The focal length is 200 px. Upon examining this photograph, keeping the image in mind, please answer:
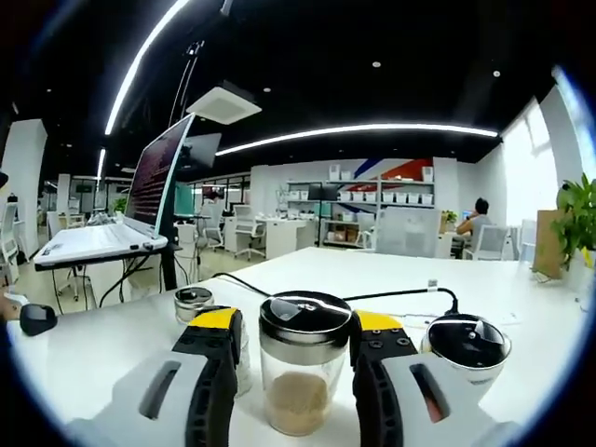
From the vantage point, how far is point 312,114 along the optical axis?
317.7 cm

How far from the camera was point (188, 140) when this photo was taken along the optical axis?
4.818 ft

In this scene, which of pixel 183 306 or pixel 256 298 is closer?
pixel 183 306

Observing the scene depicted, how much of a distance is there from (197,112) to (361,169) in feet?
13.617

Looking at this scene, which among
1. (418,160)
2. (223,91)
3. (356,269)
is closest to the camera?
(356,269)

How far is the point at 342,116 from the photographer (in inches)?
127.60

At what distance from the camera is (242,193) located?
208.80 inches

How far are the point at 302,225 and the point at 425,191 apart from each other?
3092mm

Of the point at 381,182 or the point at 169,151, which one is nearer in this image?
the point at 169,151

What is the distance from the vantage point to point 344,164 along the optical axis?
5.199 metres

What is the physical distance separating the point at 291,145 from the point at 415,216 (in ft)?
14.309

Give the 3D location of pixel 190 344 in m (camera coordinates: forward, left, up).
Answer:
(0.062, 0.044, -0.050)

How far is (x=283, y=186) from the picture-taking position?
5.398m

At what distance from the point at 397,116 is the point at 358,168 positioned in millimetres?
2130

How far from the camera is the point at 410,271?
22.09 inches

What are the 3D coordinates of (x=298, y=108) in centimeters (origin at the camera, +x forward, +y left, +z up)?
(297.2, -4.1, 197.1)

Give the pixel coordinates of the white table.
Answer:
(549, 317)

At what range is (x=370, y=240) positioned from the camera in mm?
2479

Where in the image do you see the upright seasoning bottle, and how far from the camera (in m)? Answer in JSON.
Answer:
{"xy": [304, 372], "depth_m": 0.082}
